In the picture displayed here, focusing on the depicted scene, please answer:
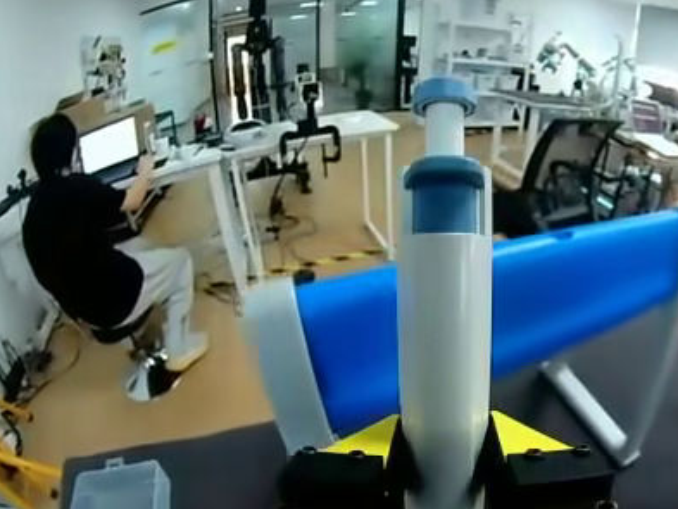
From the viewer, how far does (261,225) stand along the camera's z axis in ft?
8.388

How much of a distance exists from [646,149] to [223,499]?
2099mm

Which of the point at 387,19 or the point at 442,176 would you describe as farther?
the point at 387,19

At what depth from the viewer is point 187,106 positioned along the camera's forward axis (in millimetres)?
4934

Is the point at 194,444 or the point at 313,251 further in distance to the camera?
the point at 313,251

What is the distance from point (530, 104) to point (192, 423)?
2.975m

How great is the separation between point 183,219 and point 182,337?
153.5 centimetres

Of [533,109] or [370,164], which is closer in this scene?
[533,109]

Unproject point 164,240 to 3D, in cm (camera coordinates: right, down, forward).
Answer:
(-134.4, -12.1, 256.9)

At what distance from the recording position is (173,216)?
2907mm

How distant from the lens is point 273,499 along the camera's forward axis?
1.000 ft

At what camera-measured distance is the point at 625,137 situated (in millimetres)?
1472

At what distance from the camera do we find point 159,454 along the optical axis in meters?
0.352

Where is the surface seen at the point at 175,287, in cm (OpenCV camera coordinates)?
(-72.8, 12.6, 149.0)

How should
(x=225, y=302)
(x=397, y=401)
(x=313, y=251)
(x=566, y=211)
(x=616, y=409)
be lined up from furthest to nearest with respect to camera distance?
(x=313, y=251), (x=225, y=302), (x=566, y=211), (x=616, y=409), (x=397, y=401)

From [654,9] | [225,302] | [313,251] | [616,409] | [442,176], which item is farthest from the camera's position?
[654,9]

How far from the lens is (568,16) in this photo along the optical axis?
12.031 feet

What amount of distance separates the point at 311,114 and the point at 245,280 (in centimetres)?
96.9

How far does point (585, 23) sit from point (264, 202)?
5.123 meters

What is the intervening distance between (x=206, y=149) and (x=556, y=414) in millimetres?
1669

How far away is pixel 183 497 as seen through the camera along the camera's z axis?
0.308 meters

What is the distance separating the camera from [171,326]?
148.7 centimetres

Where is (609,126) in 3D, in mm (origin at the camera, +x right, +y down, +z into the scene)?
(962, -510, 1028)
